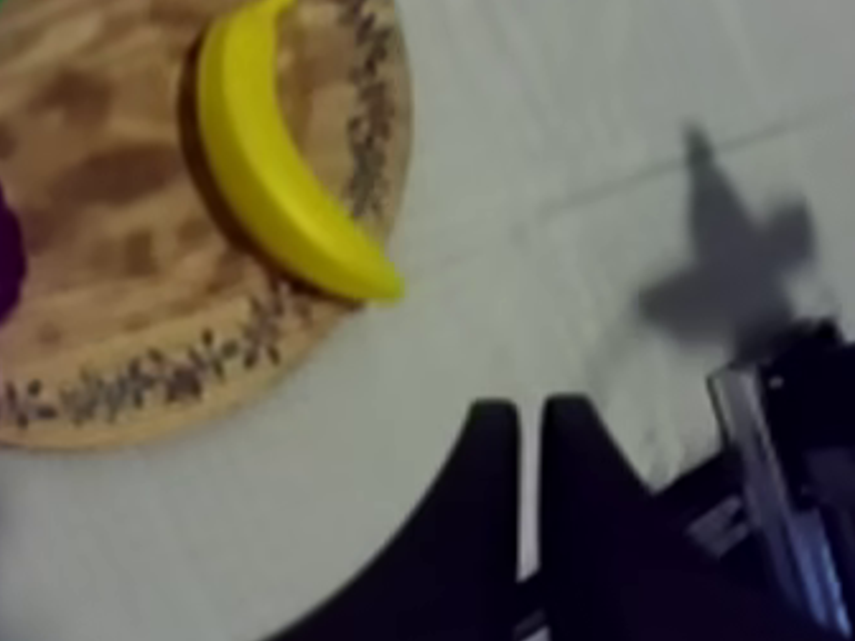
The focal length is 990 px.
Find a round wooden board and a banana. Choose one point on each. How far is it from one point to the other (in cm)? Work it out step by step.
Round wooden board: at (156, 326), depth ≈ 40.1 cm
Banana: at (293, 217), depth ≈ 41.0 cm
Gap in the image plane ≈ 7.6 cm
Depth gap = 41.0 - 40.1 = 0.9 cm
Distance = √(gap in the image plane² + depth gap²) = √(7.6² + 0.9²) = 7.7 cm
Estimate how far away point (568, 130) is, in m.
0.555
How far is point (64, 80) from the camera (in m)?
0.398
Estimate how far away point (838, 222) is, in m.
0.679
